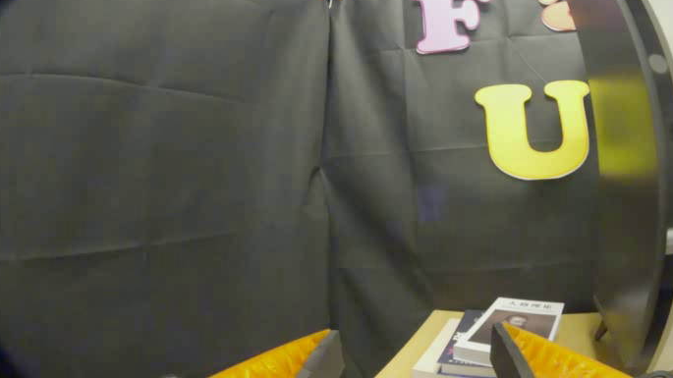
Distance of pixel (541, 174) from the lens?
About 71.0 cm from the camera.
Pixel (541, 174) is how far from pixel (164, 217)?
Just about 95.6 cm.
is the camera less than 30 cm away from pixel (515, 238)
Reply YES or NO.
NO.
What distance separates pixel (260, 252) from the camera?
Close to 83.2 cm.
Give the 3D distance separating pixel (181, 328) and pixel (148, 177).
Estimated: 39.2 cm.
